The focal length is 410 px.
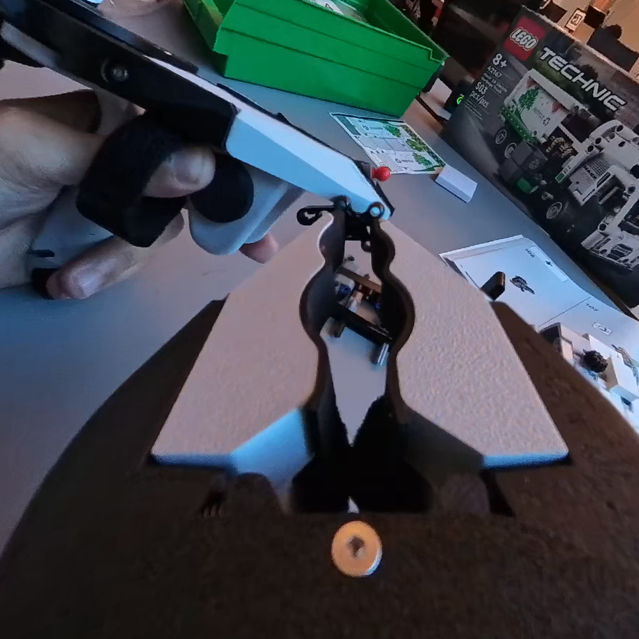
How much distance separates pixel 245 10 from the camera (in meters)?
0.363

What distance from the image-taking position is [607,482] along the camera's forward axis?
0.196 feet

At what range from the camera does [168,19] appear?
452 millimetres

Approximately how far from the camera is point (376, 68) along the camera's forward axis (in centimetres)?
46.6

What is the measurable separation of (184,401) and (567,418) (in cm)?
6.6

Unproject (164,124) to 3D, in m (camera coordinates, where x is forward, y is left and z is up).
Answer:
(0.141, 0.053, 0.069)

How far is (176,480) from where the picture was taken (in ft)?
0.221

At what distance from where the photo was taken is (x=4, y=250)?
18.5 centimetres

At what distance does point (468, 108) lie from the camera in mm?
529

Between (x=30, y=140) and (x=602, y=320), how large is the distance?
462mm

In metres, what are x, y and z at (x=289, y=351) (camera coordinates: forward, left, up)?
(0.085, 0.005, -0.005)

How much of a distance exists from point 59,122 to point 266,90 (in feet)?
1.152

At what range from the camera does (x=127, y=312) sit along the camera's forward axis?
0.747 feet

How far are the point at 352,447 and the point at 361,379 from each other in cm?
4.3

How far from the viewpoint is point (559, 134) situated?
0.458 m

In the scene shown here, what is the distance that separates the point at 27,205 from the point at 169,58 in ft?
0.257

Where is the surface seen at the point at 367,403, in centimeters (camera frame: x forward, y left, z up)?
(25.0, -3.1, -4.6)

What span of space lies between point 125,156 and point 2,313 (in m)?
0.115
